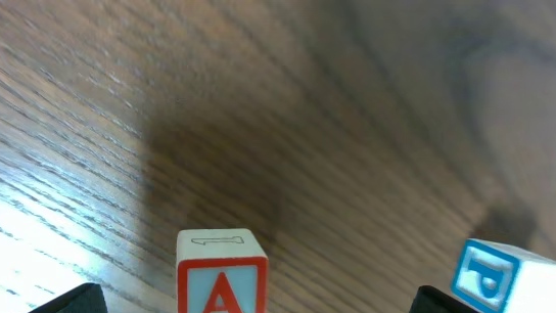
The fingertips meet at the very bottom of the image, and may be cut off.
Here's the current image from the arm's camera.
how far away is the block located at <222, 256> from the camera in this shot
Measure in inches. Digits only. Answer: 4.2
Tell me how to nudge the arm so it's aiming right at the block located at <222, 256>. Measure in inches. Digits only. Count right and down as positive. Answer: [-0.4, -0.2]
